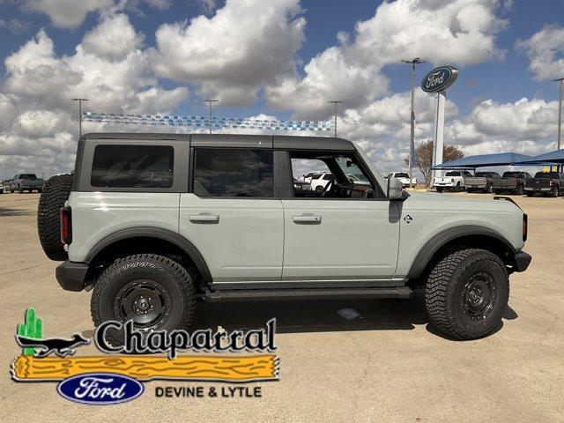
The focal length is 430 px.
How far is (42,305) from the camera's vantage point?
4.85 metres

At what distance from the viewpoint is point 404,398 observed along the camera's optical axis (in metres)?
2.92

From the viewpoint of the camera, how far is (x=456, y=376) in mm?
3236

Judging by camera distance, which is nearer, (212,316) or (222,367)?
(222,367)

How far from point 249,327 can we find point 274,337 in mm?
380

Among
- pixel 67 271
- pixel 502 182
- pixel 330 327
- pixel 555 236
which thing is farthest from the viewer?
pixel 502 182

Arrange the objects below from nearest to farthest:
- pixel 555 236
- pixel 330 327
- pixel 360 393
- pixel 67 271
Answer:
pixel 360 393 < pixel 67 271 < pixel 330 327 < pixel 555 236

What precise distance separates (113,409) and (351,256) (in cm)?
221

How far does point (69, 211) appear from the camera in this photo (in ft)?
11.6

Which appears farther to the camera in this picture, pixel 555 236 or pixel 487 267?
pixel 555 236

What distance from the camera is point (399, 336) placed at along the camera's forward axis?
4.06 metres

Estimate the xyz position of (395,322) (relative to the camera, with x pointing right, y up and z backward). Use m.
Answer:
(1.18, -1.16, -4.45)

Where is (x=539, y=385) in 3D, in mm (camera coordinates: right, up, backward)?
(1875, -1266, -3098)

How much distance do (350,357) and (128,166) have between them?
2501 millimetres

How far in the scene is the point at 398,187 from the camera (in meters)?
3.76

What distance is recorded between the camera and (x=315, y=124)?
47.0 metres

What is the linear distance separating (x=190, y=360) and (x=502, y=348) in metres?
2.72

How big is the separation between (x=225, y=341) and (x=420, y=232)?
6.75 feet

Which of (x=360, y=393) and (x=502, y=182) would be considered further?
(x=502, y=182)

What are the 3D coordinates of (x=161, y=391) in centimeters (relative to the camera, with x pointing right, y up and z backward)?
(-84, -126, -298)

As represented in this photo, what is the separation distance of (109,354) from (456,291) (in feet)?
10.1

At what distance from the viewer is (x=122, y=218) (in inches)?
141

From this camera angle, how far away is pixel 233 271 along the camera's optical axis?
12.3ft
